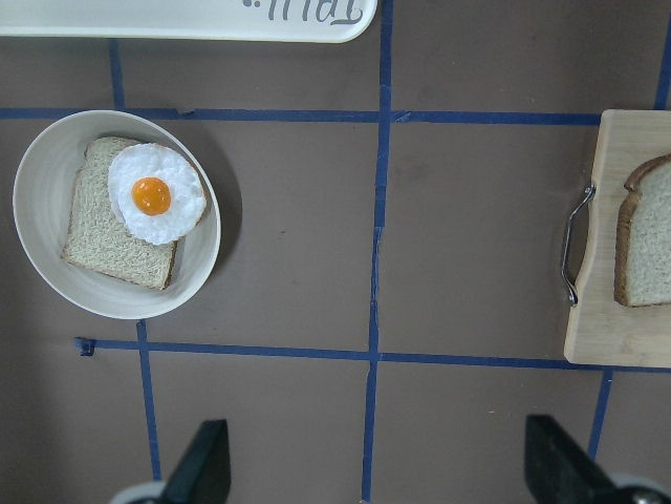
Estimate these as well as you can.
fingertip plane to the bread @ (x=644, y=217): 0.264 m
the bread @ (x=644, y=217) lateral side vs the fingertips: Right
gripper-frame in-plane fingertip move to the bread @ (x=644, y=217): Right by 0.249 m, up by 0.058 m
